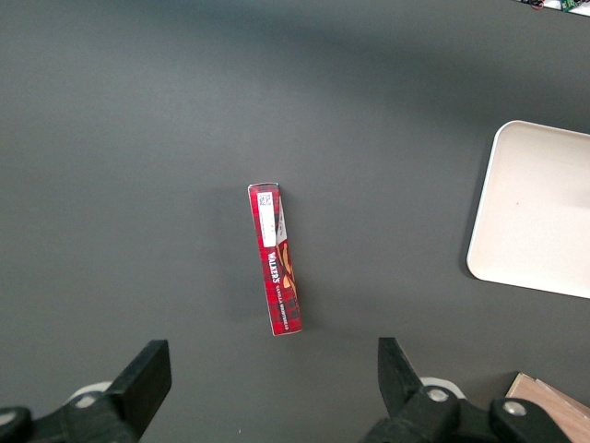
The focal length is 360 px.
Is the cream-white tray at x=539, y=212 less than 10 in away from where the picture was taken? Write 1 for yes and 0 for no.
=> 0
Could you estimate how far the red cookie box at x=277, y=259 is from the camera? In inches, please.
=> ~19.3 in.
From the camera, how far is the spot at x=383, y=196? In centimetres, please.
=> ~58.4 cm.
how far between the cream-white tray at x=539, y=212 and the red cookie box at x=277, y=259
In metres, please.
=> ~0.449 m.
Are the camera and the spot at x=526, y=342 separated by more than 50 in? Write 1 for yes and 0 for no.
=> 0
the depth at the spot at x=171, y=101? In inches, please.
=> ~22.0 in.
